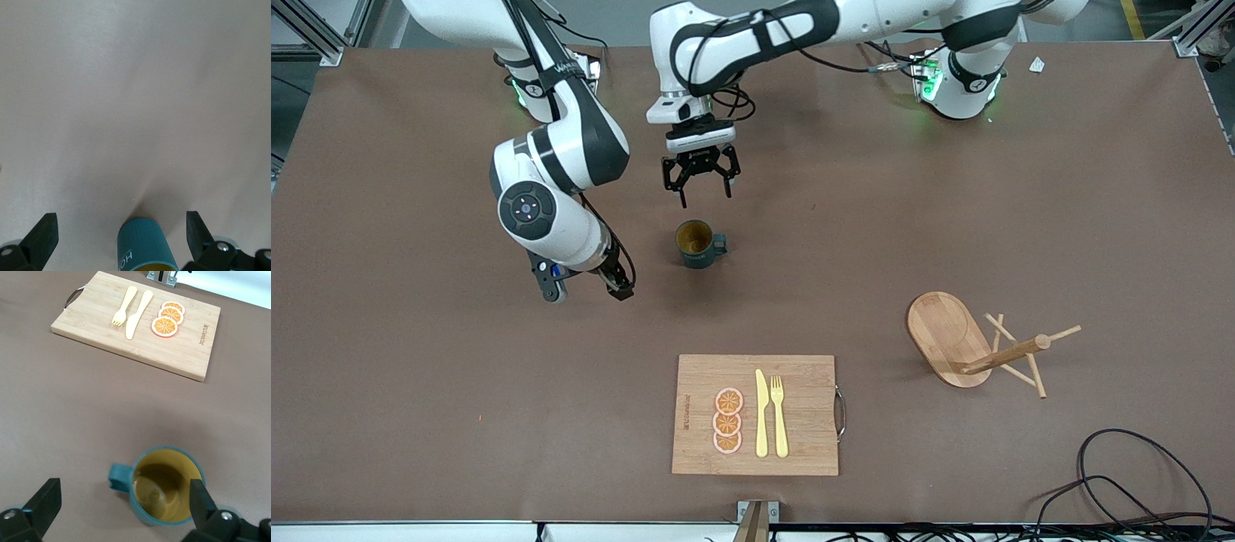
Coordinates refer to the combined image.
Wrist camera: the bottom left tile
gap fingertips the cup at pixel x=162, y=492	16.1 cm
